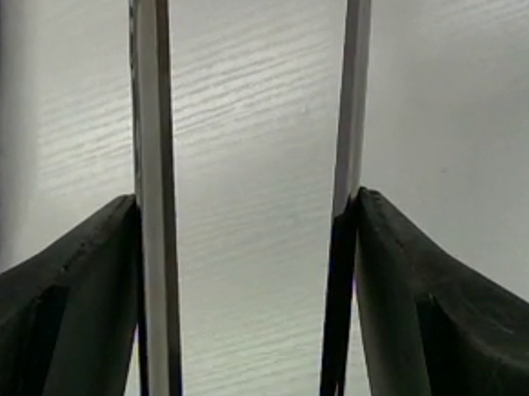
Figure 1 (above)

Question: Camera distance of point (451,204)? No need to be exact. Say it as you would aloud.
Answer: Two hundred seventy-two millimetres

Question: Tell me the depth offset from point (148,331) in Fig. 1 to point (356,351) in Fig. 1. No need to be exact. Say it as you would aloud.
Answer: One hundred fifty-four millimetres

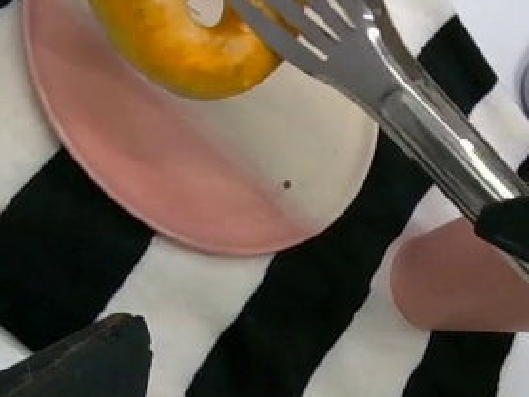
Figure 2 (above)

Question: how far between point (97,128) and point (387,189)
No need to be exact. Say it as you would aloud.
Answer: One hundred eighty-one millimetres

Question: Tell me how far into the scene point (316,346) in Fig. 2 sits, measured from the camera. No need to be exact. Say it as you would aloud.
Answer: Four hundred four millimetres

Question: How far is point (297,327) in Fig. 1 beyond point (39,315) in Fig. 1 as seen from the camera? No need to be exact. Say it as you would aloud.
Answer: Two hundred twelve millimetres

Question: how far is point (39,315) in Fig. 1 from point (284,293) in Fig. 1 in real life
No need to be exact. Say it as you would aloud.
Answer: Two hundred fifteen millimetres

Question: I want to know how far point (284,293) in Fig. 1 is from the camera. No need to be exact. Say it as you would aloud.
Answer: Two hundred ninety-nine millimetres

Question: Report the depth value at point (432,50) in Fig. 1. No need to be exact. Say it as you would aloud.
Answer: Two hundred sixty-one millimetres

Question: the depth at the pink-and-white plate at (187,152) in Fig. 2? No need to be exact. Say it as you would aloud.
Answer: Three hundred eighty-six millimetres

